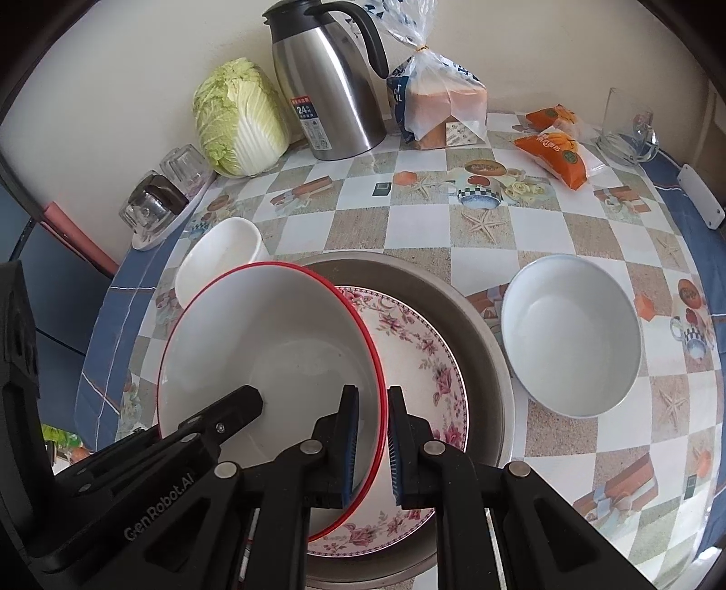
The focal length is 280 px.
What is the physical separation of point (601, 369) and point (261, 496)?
218 millimetres

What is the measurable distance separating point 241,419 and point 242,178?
0.464 meters

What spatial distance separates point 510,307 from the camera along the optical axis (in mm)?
165

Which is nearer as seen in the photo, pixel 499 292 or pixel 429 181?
pixel 499 292

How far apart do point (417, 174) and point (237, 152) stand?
0.276m

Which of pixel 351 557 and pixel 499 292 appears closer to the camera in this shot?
pixel 351 557

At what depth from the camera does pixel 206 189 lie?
45.2cm

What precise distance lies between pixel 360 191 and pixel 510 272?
0.657 feet

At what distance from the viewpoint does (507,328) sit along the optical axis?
0.159m

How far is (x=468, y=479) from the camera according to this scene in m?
0.061

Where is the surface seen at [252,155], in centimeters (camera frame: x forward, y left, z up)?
(35.2, 18.0, 25.6)

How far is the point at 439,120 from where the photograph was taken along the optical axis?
0.883 feet

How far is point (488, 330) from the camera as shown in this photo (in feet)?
0.502

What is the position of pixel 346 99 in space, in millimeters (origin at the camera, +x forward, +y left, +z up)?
(287, 28, 295)

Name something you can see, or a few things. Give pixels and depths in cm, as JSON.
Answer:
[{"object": "steel thermal carafe", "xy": [334, 84], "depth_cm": 26.4}, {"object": "napa cabbage", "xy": [238, 120], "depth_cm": 29.4}]

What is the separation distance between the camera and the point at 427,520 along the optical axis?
117mm

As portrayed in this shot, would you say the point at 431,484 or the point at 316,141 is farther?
the point at 316,141

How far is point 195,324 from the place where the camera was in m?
0.119
